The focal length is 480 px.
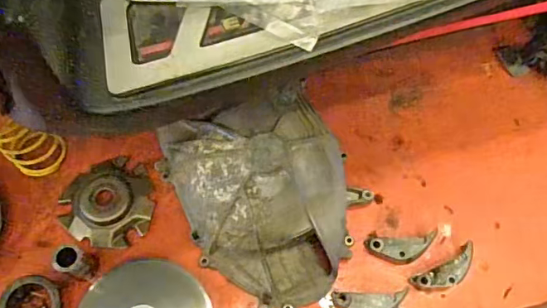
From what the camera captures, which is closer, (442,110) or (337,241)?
(337,241)

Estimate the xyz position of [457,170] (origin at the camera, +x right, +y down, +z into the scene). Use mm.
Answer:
(255, 22, 669)

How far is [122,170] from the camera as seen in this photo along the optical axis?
646mm

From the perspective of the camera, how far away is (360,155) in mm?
674

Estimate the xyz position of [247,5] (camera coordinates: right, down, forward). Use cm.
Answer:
(-1.7, -9.8, 31.8)

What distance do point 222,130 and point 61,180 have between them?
0.25m

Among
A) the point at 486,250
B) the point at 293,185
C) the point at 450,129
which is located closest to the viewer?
the point at 293,185

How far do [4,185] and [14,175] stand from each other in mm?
18

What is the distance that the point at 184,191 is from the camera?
61.5 centimetres

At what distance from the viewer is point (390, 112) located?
703mm

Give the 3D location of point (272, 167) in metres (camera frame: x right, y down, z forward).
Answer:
(-0.001, 0.016, 0.558)

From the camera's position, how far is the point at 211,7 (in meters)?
0.32

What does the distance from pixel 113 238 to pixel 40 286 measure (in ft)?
0.33

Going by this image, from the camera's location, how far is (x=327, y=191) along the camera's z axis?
0.58 meters

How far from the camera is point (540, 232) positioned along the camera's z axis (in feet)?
2.06

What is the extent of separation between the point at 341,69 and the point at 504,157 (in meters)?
0.26

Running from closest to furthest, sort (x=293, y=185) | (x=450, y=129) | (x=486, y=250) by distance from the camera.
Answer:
(x=293, y=185)
(x=486, y=250)
(x=450, y=129)

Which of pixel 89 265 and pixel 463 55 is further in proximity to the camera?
pixel 463 55

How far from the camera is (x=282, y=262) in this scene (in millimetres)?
589

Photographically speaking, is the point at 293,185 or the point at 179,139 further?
the point at 179,139

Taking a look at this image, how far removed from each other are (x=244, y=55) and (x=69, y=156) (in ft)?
1.46

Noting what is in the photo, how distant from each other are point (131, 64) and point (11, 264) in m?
0.41

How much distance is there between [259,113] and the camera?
603 mm
